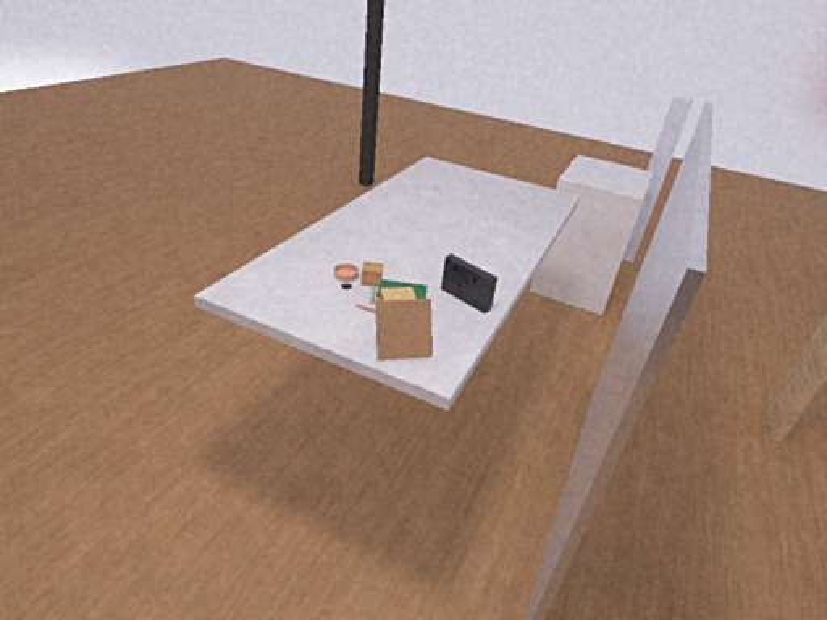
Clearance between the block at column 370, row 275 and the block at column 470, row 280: 12.9 cm
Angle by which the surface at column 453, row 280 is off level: 90°
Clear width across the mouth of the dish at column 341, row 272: 5.2 cm
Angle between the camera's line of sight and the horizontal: 34°
